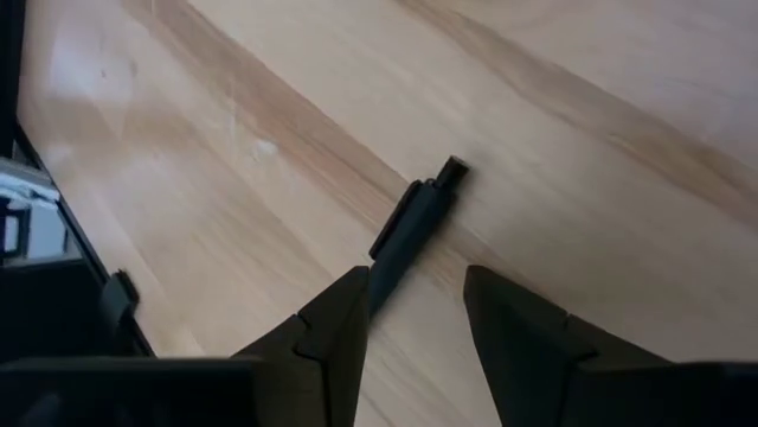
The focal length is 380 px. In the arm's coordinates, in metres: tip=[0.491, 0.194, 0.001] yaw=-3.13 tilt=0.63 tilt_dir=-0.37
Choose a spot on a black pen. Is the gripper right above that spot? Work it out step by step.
Black pen: at (409, 225)
Spot straight below the gripper: (417, 281)
Offset right in the picture ~ -0.002 m
Offset up in the picture ~ 0.016 m
Picture right, in the arm's axes = (cos(yaw), sin(yaw)) = (cos(-3.13), sin(-3.13)) = (-1.000, -0.012)
Picture up, in the arm's axes = (-sin(yaw), cos(yaw)) = (0.012, -1.000)
Move = offset right * picture right + offset up * picture up = -0.002 * (-1.000, -0.012) + 0.016 * (0.012, -1.000) = (0.002, -0.016) m
Goal = tip + move = (0.491, 0.194) + (0.002, -0.016) = (0.493, 0.178) m
Distance to move = sqrt(0.002**2 + (-0.016)**2) = 0.016 m
Lined up (within 0.02 m)? 0.016 < 0.02, so yes
